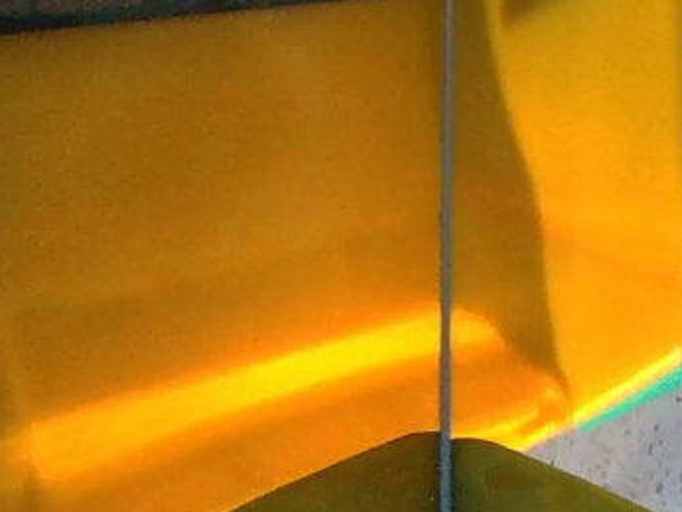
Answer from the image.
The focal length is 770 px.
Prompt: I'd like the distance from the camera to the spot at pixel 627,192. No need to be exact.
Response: 126 mm.

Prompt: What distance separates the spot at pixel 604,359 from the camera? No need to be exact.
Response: 143 mm.

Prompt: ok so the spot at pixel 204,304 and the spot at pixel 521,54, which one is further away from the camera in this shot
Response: The spot at pixel 204,304.

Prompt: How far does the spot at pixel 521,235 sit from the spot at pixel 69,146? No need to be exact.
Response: 90 mm.

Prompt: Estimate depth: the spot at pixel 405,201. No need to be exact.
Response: 177 mm.

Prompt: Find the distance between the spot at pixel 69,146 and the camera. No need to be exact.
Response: 152 mm.

